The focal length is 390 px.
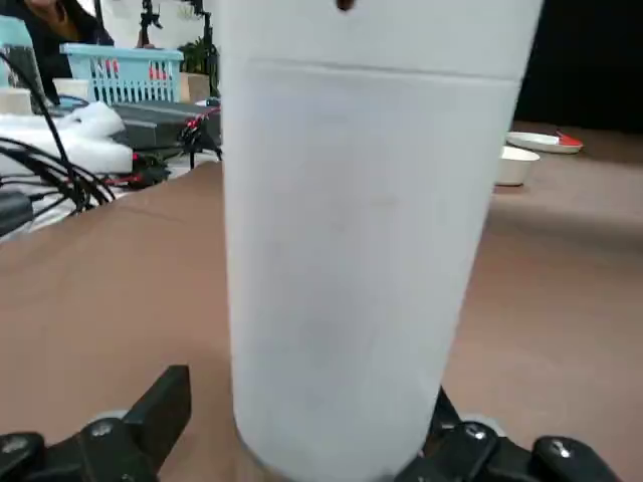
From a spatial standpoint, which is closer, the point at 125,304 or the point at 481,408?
the point at 481,408

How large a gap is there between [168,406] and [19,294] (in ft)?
0.74

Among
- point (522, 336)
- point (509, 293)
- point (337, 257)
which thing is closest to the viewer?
point (337, 257)

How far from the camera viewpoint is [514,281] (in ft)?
1.12

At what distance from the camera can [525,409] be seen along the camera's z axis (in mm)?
211

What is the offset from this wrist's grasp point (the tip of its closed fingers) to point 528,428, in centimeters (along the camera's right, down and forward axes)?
(11.5, 4.3, 4.4)

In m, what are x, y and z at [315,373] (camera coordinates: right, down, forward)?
(-0.002, 0.026, 0.080)

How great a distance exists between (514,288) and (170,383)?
296 millimetres

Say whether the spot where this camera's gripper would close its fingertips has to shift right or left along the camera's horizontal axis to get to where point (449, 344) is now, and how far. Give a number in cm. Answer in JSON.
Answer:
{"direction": "right", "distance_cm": 3.8}

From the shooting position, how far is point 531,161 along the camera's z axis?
0.61m

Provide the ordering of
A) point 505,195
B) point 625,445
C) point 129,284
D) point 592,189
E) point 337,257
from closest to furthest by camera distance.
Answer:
point 337,257 → point 625,445 → point 129,284 → point 505,195 → point 592,189

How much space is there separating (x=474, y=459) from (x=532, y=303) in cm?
26.3

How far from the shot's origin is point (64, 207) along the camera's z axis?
0.42 meters

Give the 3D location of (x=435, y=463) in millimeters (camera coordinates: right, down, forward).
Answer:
(23, 44, 78)

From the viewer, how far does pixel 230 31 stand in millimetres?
64

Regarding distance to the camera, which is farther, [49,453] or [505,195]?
[505,195]

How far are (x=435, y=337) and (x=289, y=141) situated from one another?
2.00 inches

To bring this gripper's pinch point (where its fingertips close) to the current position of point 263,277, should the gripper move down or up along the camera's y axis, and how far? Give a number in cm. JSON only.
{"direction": "up", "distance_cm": 4.5}

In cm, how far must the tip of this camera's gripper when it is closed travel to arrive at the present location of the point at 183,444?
7.3

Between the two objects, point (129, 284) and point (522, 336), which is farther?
point (129, 284)

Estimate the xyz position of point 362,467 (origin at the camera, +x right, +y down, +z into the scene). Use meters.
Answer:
(0.009, 0.052, 0.091)

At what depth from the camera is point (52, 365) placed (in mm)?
217

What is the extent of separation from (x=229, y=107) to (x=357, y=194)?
2.8 centimetres

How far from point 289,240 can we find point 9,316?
27.1 centimetres

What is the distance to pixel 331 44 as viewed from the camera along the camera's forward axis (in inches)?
2.19

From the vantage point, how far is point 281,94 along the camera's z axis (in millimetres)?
61

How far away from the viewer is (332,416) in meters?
0.08
